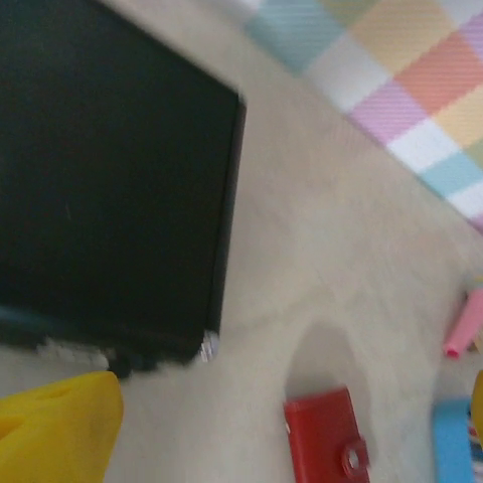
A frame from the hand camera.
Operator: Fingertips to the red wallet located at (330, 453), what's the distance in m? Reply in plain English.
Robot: Straight-line range from the fingertips to the red wallet located at (330, 453): 0.241 metres.
